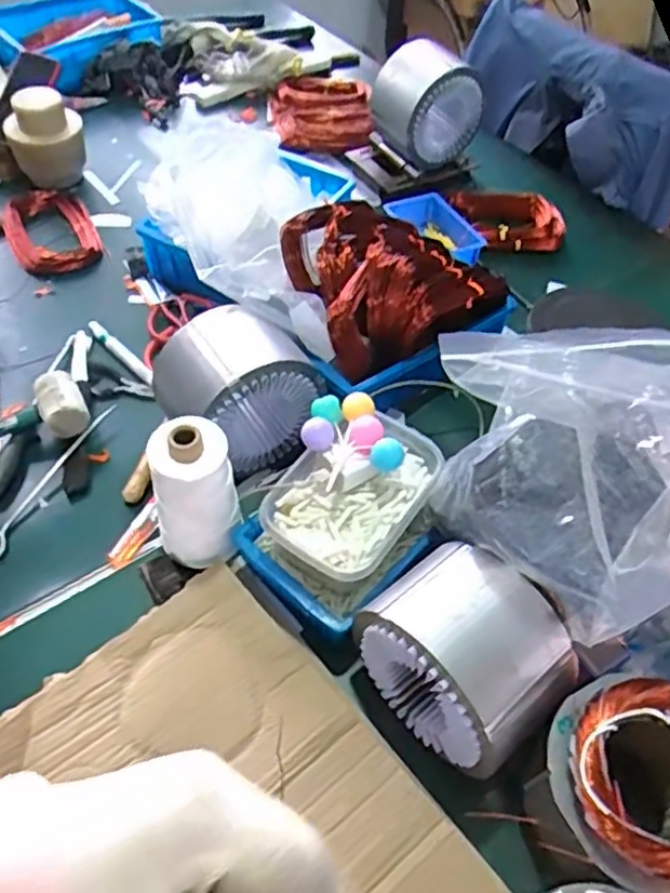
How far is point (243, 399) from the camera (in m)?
0.68
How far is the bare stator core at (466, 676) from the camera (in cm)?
57.2
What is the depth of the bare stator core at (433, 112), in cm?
110.0
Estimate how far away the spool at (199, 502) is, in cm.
63.8
